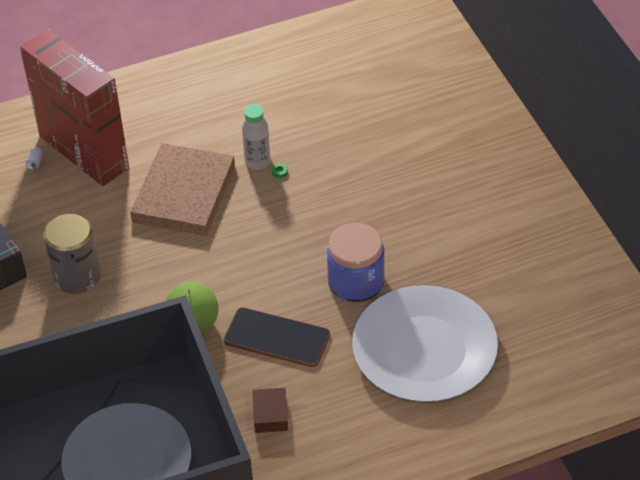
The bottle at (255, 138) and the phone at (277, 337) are 0.36 m apart.
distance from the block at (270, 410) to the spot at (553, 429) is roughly 0.41 m
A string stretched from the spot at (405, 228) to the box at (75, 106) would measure 0.55 m.
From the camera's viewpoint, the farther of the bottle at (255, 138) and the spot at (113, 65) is the spot at (113, 65).
